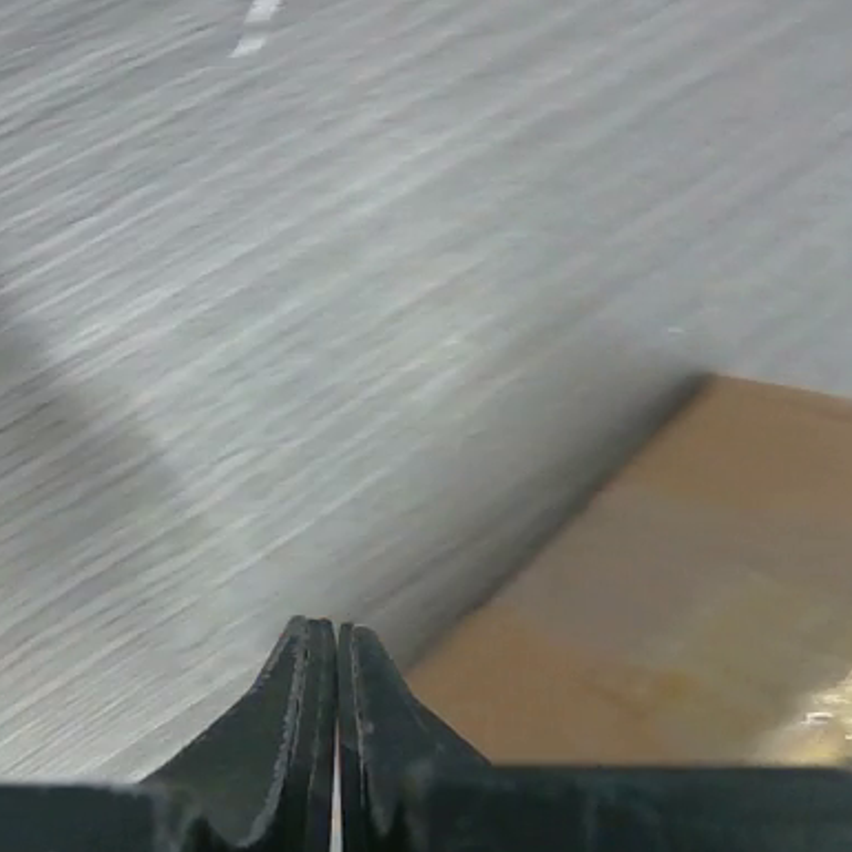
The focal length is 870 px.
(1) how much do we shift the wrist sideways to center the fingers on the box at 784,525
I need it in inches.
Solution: Approximately 4.3 inches right.
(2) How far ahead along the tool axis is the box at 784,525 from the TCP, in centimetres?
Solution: Estimated 5.3 centimetres.
